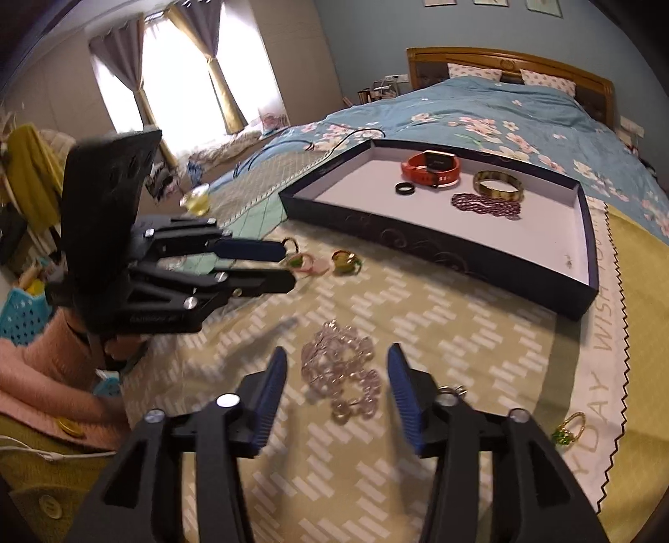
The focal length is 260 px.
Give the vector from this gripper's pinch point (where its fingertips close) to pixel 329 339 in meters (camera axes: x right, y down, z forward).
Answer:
(-0.005, -0.004, 0.033)

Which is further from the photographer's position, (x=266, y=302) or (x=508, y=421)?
(x=266, y=302)

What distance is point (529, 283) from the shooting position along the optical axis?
0.132 metres

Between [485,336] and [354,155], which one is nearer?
[485,336]

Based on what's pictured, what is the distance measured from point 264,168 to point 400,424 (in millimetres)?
484

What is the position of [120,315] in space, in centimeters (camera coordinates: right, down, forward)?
(-10.8, 1.3, 9.5)

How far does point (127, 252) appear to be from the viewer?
127 mm

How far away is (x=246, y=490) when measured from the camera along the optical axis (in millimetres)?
102

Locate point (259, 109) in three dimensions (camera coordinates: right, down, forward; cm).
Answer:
(-82.2, -192.6, 217.0)

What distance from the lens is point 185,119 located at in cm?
169.5

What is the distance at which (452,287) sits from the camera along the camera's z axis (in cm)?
16.6

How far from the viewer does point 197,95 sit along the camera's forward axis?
164.5 cm

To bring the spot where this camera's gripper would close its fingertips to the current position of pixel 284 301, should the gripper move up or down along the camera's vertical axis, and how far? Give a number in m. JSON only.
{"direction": "up", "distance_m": 0.027}

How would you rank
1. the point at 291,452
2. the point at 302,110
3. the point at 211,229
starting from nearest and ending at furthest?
1. the point at 291,452
2. the point at 211,229
3. the point at 302,110

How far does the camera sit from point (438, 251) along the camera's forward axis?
0.565 ft

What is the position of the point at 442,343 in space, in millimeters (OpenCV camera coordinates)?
(63, 32, 141)

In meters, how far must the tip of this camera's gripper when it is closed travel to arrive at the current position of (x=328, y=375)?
0.021

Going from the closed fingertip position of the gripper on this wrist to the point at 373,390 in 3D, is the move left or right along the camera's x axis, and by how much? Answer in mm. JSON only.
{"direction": "right", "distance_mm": 20}

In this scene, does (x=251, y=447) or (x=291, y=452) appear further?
(x=291, y=452)

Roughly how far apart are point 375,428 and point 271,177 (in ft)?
1.327

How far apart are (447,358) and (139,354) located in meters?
0.259

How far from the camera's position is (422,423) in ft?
0.226

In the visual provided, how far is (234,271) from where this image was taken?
0.483 feet

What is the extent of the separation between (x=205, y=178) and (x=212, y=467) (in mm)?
2244

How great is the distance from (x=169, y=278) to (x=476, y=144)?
0.611 meters

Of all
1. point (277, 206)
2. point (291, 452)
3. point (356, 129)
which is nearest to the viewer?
point (291, 452)
